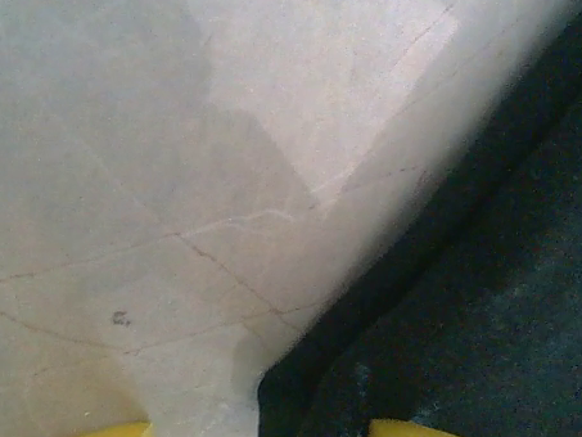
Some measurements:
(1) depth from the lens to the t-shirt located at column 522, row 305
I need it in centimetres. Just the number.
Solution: 9.4
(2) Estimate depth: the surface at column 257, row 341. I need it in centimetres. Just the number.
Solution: 8.6
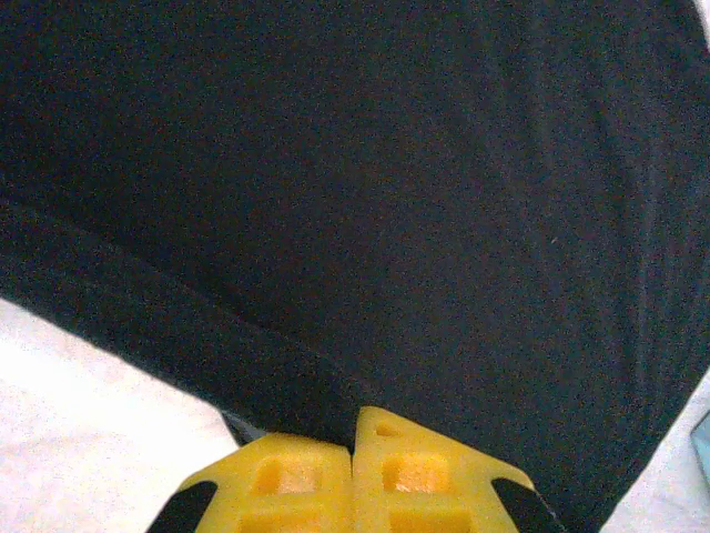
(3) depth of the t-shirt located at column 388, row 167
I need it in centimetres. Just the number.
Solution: 26.7
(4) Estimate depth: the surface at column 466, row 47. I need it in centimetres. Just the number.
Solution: 27.2
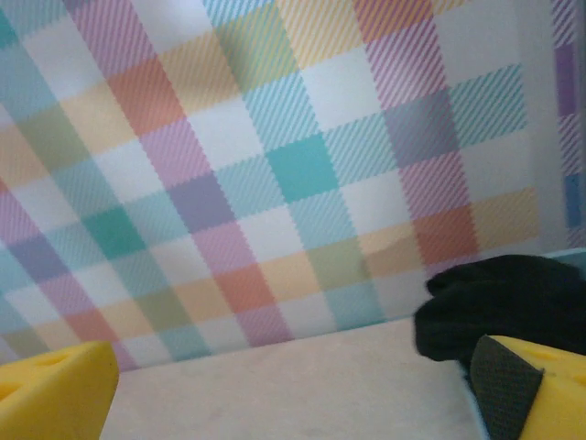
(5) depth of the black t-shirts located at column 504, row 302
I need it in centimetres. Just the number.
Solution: 44.6
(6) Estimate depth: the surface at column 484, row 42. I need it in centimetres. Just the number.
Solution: 44.3
